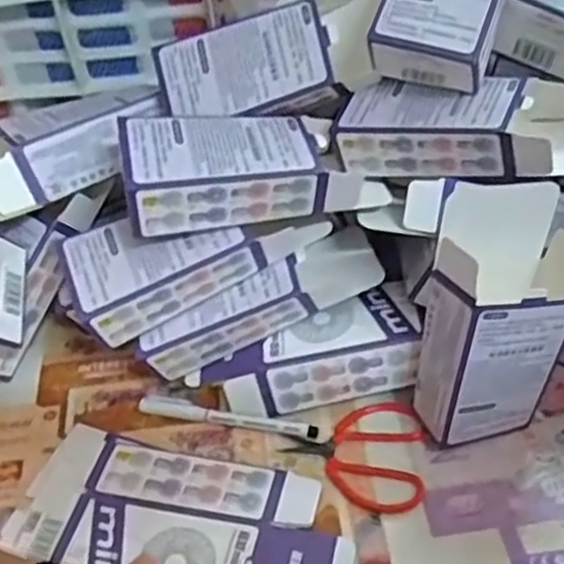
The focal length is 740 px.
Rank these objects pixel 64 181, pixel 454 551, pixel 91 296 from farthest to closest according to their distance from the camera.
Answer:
1. pixel 64 181
2. pixel 91 296
3. pixel 454 551

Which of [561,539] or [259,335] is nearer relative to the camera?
[561,539]

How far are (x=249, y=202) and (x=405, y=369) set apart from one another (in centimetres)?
17.1

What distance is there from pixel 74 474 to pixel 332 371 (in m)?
0.200

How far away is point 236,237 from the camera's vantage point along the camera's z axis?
1.739 ft

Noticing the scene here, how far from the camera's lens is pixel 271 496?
1.676ft

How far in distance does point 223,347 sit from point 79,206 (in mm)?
167

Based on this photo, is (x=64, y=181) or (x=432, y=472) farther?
(x=64, y=181)

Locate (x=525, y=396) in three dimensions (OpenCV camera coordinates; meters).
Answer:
(0.176, 0.082, 0.516)

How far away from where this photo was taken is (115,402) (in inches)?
23.33

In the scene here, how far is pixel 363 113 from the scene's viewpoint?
0.553m

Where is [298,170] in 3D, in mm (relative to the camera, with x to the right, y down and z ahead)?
(12, -74, 504)

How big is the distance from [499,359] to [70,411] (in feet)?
1.089

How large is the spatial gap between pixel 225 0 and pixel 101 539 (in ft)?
1.446

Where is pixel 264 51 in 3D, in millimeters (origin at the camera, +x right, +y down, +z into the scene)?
(-12, -171, 565)

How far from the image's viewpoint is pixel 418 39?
0.506 meters

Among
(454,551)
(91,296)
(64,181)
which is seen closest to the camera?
(454,551)

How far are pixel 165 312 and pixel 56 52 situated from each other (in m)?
0.278

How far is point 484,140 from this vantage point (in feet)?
1.647

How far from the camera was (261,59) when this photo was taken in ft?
1.848

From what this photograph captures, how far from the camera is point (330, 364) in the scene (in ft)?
1.811

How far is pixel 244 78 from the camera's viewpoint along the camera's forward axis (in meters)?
0.563
